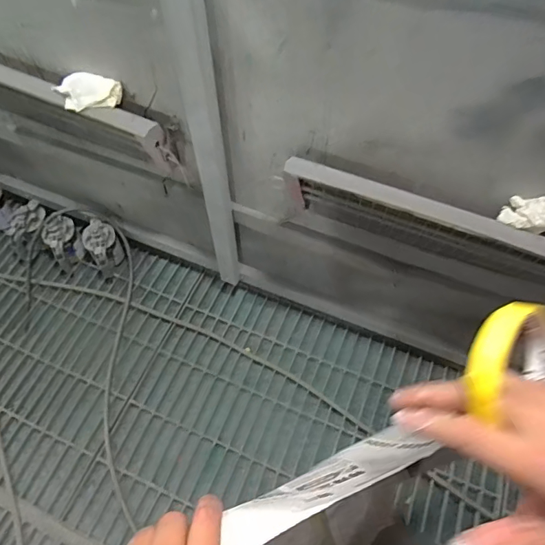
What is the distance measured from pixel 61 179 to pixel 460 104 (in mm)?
1303

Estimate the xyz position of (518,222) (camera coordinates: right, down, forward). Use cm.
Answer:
(43.2, -8.8, 77.5)

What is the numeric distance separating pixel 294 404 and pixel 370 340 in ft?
1.106

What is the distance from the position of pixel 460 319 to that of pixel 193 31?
94.6cm

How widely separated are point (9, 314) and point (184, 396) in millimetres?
749

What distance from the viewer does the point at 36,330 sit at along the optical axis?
1.595 meters

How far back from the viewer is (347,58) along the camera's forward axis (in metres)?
0.723

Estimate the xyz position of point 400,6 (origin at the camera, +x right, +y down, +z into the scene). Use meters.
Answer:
(0.182, -0.377, 0.625)

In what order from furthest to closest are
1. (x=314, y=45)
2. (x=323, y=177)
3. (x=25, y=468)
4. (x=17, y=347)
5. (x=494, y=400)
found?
(x=17, y=347) > (x=25, y=468) > (x=323, y=177) > (x=314, y=45) > (x=494, y=400)

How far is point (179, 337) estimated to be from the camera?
151.1 centimetres

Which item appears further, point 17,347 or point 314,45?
point 17,347

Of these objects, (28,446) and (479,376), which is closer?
(479,376)

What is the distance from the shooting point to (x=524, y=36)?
59.5 cm

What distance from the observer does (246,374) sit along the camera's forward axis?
1443 millimetres

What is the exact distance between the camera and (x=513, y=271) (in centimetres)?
93.6

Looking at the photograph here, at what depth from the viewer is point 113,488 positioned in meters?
1.324

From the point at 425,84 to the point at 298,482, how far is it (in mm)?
609

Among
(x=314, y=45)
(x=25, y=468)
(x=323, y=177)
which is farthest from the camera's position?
(x=25, y=468)

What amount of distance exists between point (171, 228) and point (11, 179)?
712mm

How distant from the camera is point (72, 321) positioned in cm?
158.6

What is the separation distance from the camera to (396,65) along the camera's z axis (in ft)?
2.280

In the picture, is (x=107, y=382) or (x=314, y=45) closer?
(x=314, y=45)

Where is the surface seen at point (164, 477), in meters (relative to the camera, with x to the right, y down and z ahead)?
(-0.319, 0.608, 1.307)
